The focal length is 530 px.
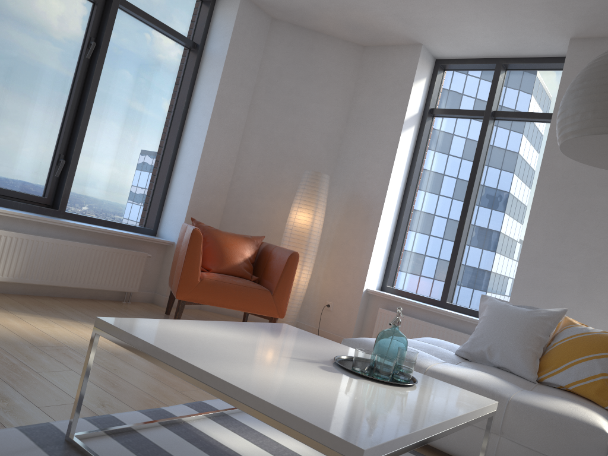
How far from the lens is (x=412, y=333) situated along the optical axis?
4.66m

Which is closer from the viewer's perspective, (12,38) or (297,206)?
(12,38)

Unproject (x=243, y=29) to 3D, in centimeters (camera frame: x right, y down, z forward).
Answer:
(-57, -189, 502)

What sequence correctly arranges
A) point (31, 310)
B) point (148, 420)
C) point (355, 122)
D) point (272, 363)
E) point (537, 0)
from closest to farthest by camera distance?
point (272, 363)
point (148, 420)
point (31, 310)
point (537, 0)
point (355, 122)

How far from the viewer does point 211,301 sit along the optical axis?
3901mm

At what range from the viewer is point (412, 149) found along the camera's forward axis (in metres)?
5.26

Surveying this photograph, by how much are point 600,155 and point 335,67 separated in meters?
3.72

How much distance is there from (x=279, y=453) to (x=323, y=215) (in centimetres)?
298

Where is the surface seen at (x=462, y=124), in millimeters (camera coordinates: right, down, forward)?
(1554, -1018, 5172)

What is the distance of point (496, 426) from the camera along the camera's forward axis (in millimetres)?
2388

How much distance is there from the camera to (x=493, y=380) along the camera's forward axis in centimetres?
259

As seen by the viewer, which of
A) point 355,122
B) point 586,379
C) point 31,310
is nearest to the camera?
point 586,379

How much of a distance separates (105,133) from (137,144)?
1.11ft

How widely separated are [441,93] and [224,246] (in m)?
2.77

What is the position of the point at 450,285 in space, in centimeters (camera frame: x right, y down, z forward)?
(135, 53, 484)

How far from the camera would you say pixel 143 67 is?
4.77m

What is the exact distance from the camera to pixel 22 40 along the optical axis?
3.93 meters

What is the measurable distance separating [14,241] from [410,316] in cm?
326

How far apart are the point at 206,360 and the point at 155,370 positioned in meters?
1.43

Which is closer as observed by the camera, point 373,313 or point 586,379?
point 586,379

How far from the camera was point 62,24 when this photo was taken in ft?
13.6

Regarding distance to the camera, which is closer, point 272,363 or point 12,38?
point 272,363

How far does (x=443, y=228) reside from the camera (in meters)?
5.11
